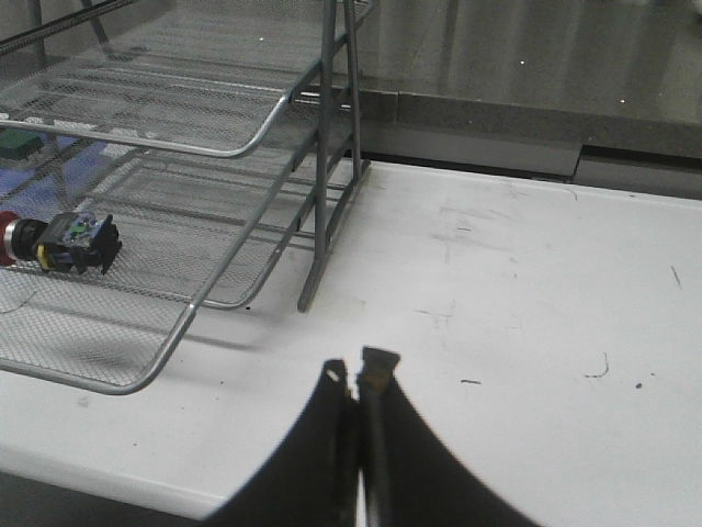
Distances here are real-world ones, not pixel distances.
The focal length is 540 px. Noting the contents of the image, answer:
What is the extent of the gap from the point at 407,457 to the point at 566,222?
580mm

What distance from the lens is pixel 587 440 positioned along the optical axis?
0.38m

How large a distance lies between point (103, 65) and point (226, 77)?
12.2cm

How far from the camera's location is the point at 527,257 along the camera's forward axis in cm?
55.0

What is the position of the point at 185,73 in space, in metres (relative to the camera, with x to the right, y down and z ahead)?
(-0.148, -0.163, 0.499)

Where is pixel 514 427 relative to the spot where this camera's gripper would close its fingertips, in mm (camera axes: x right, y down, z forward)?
(117, 94, 272)

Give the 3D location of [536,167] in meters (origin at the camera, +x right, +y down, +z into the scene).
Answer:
(0.233, -0.103, 0.668)

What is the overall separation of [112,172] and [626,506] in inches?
22.86

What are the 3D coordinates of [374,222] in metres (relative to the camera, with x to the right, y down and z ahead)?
(0.030, -0.031, 0.594)

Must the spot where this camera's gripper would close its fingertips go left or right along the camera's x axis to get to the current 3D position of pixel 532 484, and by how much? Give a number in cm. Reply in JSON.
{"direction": "right", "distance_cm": 11.7}

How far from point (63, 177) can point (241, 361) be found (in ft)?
0.91

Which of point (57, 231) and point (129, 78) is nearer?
point (57, 231)

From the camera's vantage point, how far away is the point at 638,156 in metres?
0.64

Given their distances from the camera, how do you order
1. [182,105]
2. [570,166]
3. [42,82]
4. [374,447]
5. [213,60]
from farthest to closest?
1. [570,166]
2. [213,60]
3. [42,82]
4. [182,105]
5. [374,447]

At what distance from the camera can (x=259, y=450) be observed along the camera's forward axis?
1.211 feet

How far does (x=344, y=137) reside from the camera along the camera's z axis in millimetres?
589

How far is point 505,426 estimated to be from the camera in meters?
0.39

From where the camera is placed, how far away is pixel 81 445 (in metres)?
0.37

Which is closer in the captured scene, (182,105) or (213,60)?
(182,105)

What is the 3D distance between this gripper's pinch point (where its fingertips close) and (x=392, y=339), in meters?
0.34

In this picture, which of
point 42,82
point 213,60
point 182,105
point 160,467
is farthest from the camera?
point 213,60

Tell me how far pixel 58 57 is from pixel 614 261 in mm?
574

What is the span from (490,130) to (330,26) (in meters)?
0.29

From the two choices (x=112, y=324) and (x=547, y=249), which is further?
(x=547, y=249)

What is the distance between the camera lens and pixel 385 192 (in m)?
0.65

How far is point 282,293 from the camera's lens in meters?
0.50

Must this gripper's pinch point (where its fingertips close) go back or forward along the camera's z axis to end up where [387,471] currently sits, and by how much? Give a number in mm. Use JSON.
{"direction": "back", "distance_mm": 44}
